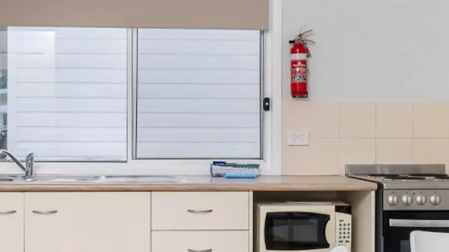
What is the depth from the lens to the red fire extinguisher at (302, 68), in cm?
429.7
